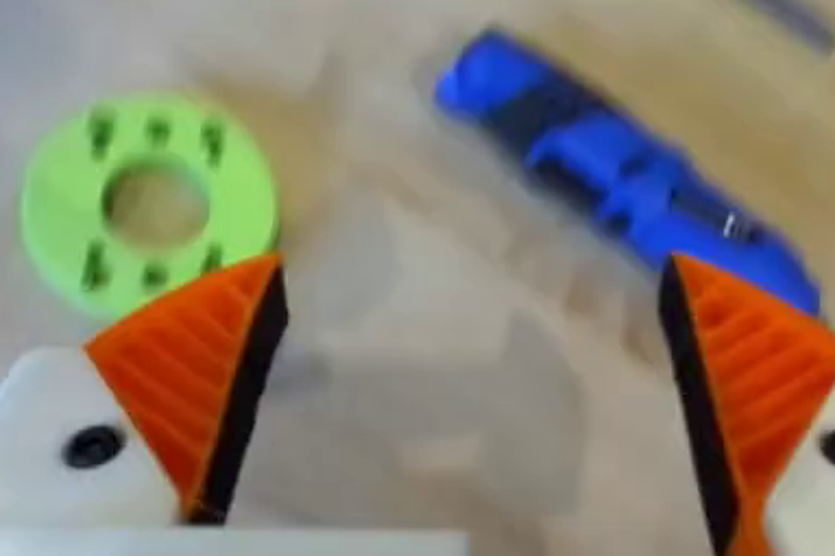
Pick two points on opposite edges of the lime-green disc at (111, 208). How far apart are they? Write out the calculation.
Actual size ≈ 8.8 cm
Edge pixels: (28, 246), (256, 144)
Apparent size = sqrt((256 - 28)^2 + (246 - 144)^2) = 250 px
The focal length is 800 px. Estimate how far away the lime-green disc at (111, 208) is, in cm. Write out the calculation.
Distance = focal length * actual size / apparent size = 800 * 8.8 / 250 = 28.2 cm
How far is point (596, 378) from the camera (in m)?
0.36
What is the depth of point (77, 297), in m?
0.28
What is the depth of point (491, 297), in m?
0.35
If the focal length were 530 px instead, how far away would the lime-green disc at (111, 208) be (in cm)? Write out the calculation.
Distance = focal length * actual size / apparent size = 530 * 8.8 / 250 = 18.7 cm
